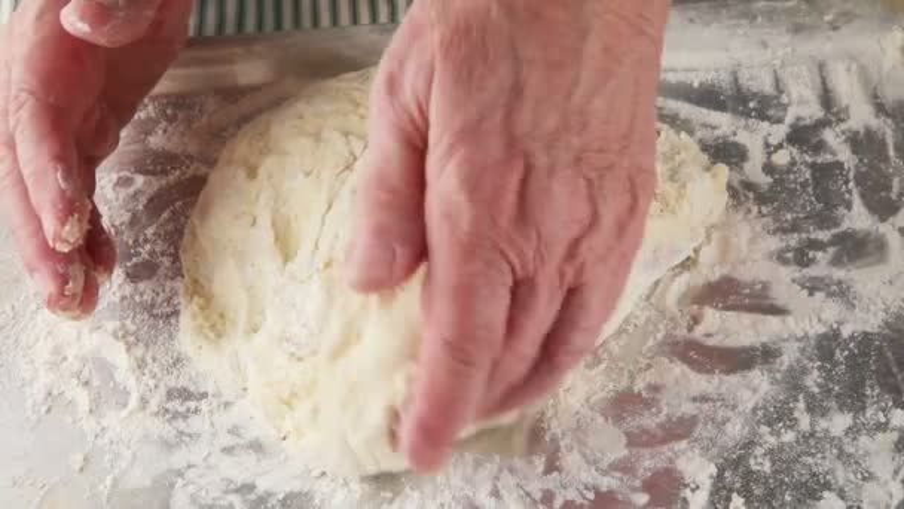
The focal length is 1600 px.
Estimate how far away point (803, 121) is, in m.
0.698
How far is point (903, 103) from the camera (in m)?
0.701
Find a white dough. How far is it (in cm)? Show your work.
Pixel: (302, 286)
Edges: (182, 313), (726, 197)
Apparent size = √((726 - 182)² + (313 - 197)²) = 556 px
Actual size ≈ 22.0 cm
Distance from the camera = focal length · actual size / apparent size = 1600 · 22.0 / 556 = 63.3 cm
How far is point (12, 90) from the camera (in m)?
0.632
